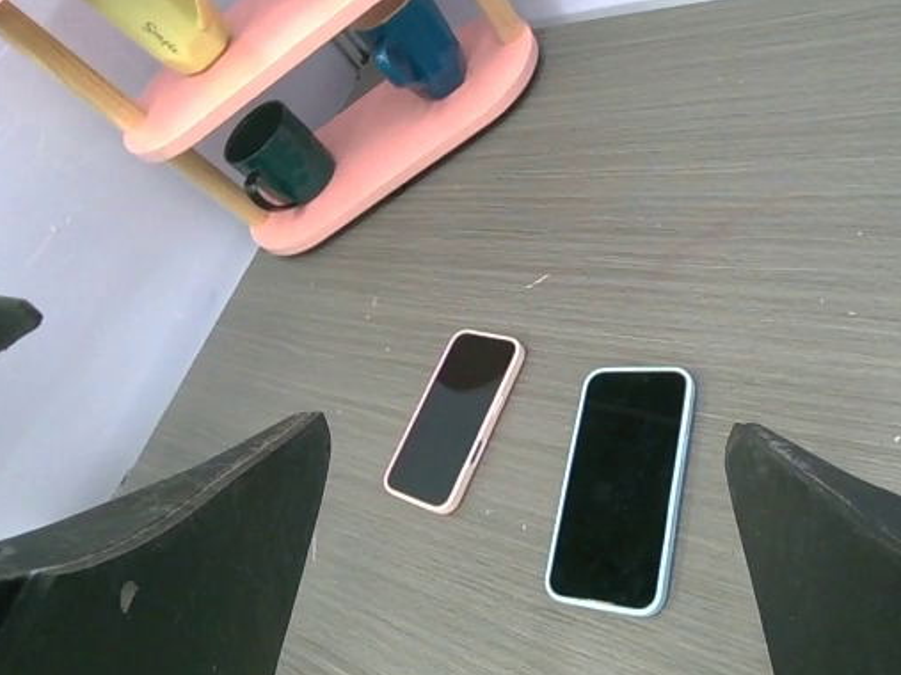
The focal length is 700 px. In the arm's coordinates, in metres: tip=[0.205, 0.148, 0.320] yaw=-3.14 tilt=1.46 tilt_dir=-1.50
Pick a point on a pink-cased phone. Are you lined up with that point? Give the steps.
Pink-cased phone: at (452, 503)
Spot straight below the gripper: (796, 654)
Offset right in the image: about -0.227 m
Offset up in the image: about 0.119 m
Image right, in the arm's axes = (cos(yaw), sin(yaw)) = (cos(-3.14), sin(-3.14)) = (-1.000, -0.002)
Image up, in the arm's axes = (-sin(yaw), cos(yaw)) = (0.002, -1.000)
Move = offset right * image right + offset up * image up = -0.227 * (-1.000, -0.002) + 0.119 * (0.002, -1.000) = (0.227, -0.119) m
New position = tip + move = (0.205, 0.148) + (0.227, -0.119) = (0.432, 0.029) m
Length of the move = sqrt(0.227^2 + (-0.119)^2) = 0.256 m
Lined up (within 0.02 m)? 0.256 >= 0.02, so no
